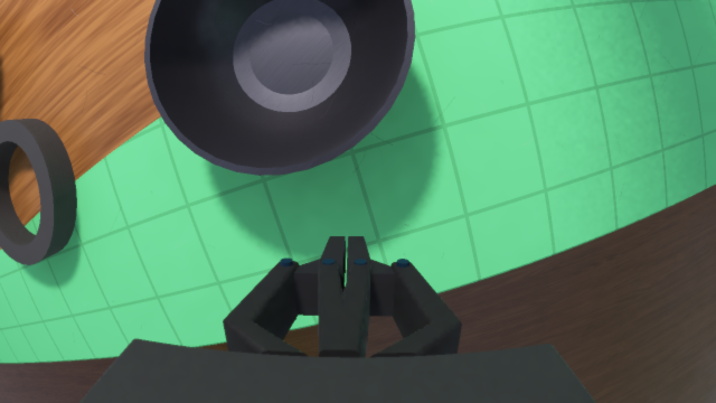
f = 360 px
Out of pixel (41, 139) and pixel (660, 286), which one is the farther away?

pixel (660, 286)

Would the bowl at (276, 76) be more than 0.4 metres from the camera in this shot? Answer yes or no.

no

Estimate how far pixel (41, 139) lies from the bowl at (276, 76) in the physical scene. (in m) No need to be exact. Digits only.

0.17

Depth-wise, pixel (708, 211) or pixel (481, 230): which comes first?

pixel (481, 230)

